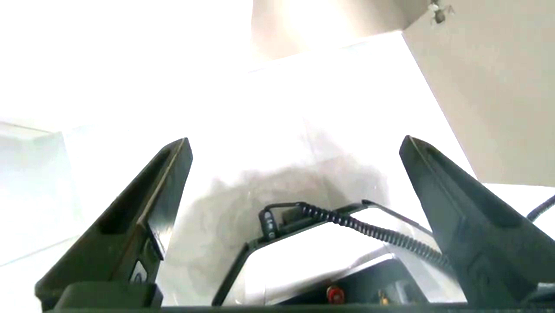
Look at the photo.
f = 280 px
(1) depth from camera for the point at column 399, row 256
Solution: 47.7 cm, roughly.
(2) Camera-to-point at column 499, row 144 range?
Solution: 53.5 cm from the camera.
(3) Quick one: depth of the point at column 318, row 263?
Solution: It's about 47.7 cm away.
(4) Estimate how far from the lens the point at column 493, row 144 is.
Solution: That's 54.7 cm.
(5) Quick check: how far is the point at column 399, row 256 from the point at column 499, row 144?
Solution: Looks like 30.1 cm.
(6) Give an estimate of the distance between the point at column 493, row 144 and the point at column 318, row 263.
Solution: Estimated: 42.0 cm.
